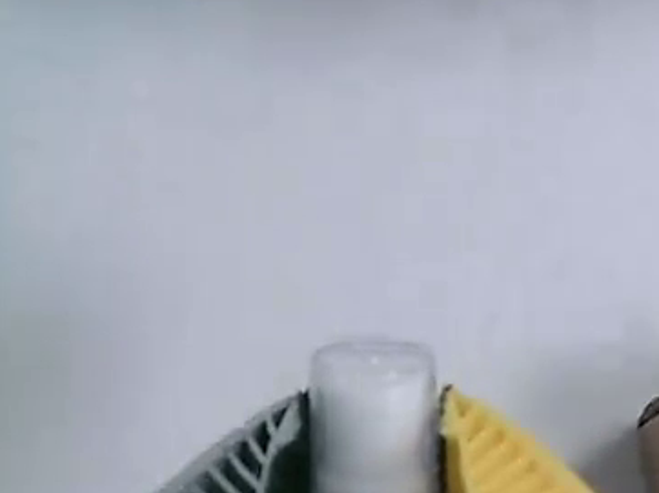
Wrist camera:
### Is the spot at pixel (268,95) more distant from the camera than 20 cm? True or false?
true

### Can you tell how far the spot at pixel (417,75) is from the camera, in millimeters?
~390 mm

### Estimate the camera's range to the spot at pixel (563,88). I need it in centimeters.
~37.5 cm

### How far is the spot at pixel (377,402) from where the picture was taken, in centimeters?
~13.0 cm

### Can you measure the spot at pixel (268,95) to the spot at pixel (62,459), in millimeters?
~188 mm

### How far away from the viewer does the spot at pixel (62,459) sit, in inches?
~13.8 in

